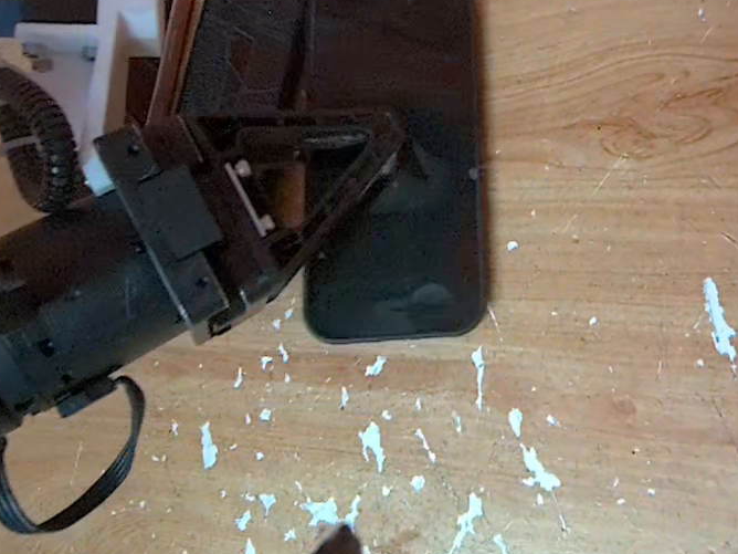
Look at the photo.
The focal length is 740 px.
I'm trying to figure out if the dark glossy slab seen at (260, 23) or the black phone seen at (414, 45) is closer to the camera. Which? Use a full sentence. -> Between the dark glossy slab seen at (260, 23) and the black phone seen at (414, 45), the one closer to the camera is the black phone.
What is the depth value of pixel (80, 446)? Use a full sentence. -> The scene depth at pixel (80, 446) is 46.5 centimeters.
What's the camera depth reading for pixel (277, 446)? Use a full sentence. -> From the viewpoint of this photo, pixel (277, 446) is 38.1 centimeters away.
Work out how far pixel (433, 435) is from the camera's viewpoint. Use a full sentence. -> Measured from the camera, pixel (433, 435) is 33.1 centimeters away.
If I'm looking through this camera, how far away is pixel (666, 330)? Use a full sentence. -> In this image, the depth of pixel (666, 330) is roughly 27.0 centimeters.
